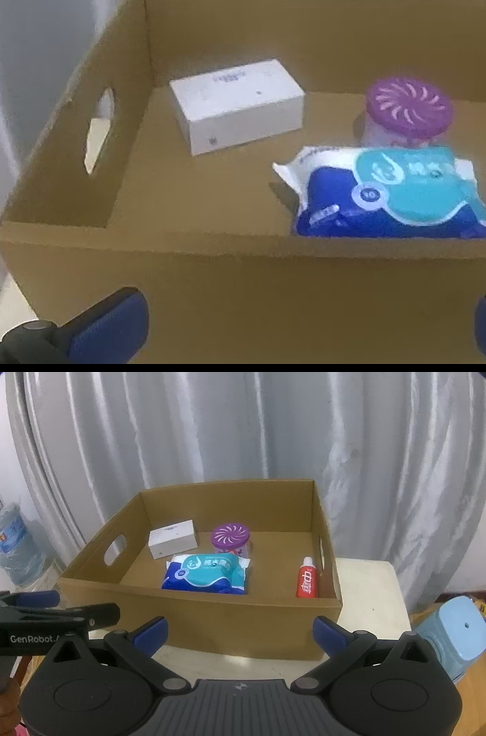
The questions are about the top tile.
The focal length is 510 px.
> Need the white carton @ x=238, y=104's length. (Unit: millimeters)
Around 95 millimeters
> Is it the white carton @ x=238, y=104 or the open cardboard box @ x=243, y=280 that's closer to the camera?
The open cardboard box
> How far away does the purple-lidded jar @ x=409, y=109 sit from the point where this was shot in millimeters?
Around 354 millimeters
